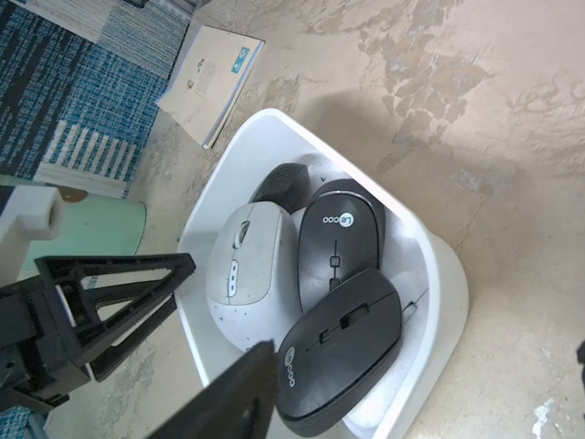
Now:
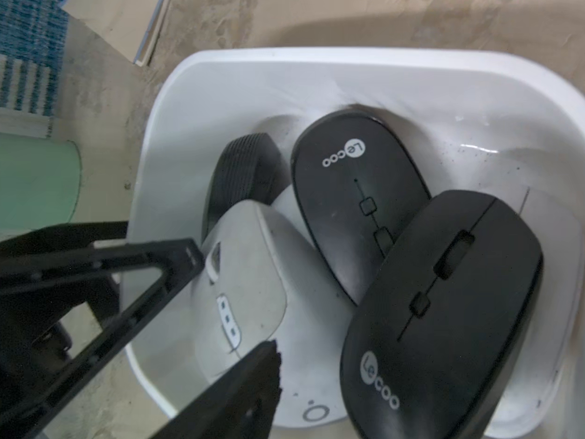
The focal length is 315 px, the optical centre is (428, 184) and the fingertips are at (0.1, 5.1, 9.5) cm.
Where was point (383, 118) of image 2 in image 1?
[372, 203]
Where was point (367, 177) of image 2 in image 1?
[343, 243]
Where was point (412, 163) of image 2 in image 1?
[377, 241]
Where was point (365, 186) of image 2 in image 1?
[339, 248]
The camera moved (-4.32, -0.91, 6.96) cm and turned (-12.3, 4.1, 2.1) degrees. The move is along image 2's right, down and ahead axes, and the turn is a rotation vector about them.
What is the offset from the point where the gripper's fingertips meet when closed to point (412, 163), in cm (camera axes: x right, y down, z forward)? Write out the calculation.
Match in image 1: (377, 241)
Lens distortion: small
Corrected for the turn = (377, 241) rotated by (12.3, -4.1, -2.1) degrees = (355, 175)
Disparity in x = 355 - 412 = -57 px
Pixels from centre = 355 - 428 = -73 px
Depth = (focal length * move right - pixels from centre * move ahead) / disparity = (315 * (-4.32) - (-73) * 6.96) / (-57) = (-1360.8 - (-508.08)) / (-57) = -852.72 / (-57) = 15.0 cm
Right of the camera = (x - centre x) * depth / focal length = (412 - 428) * 15.0 / 315 = -0.8 cm
Down from the camera = (y - centre y) * depth / focal length = (163 - 184) * 15.0 / 315 = -1.0 cm
From the fingertips = (right, down, depth) - fingertips = (-0.8, -1.0, 15.0) - (0.1, 5.1, 9.5) = (-0.9, -6.1, 5.5) cm
Between the fingers? no
